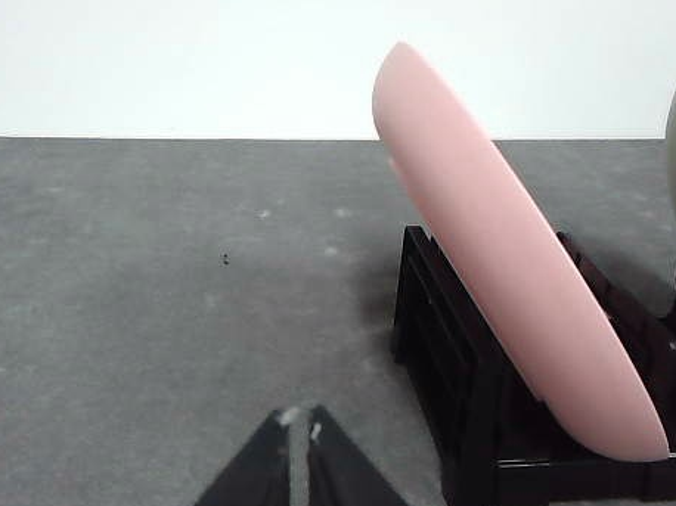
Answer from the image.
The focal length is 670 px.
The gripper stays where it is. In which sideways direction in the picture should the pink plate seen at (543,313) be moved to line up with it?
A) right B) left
B
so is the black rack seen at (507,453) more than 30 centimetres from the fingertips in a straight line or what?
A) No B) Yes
A
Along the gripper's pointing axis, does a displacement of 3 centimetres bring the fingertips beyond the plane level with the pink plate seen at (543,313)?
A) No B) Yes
A
